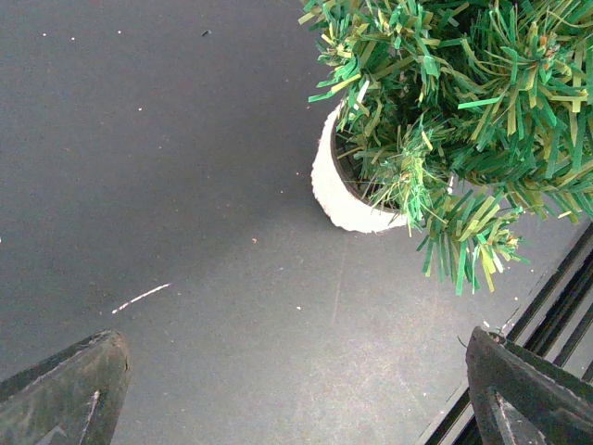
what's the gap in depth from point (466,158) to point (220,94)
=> 123 mm
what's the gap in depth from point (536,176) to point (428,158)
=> 45 mm
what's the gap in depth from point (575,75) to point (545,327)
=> 236 mm
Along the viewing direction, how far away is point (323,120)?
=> 332 mm
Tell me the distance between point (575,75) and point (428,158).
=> 106 mm
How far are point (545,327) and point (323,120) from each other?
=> 281 mm
